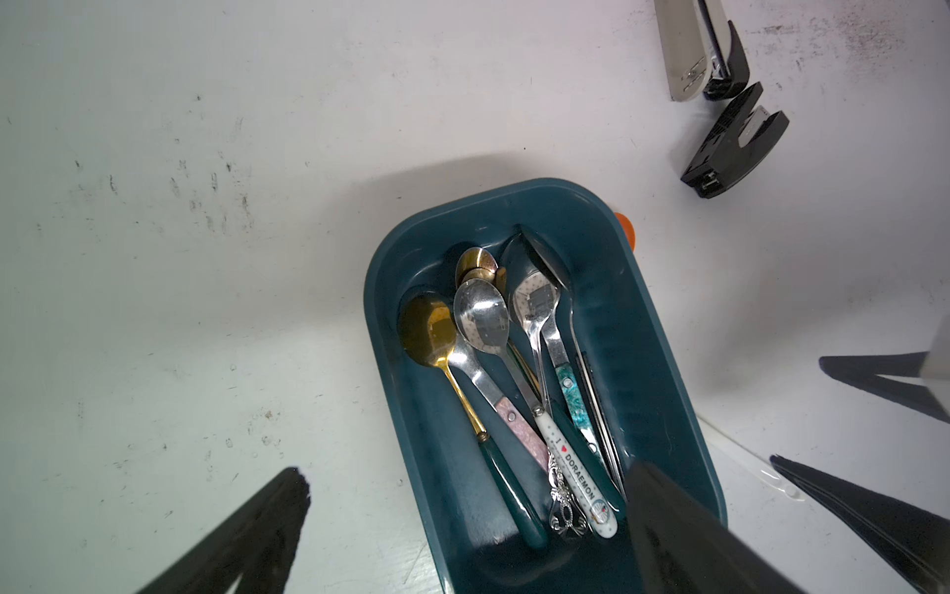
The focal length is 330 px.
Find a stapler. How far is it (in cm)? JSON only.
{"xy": [743, 134], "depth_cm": 29.2}
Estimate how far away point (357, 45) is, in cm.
27.6
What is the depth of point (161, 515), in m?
0.205
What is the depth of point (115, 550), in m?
0.199
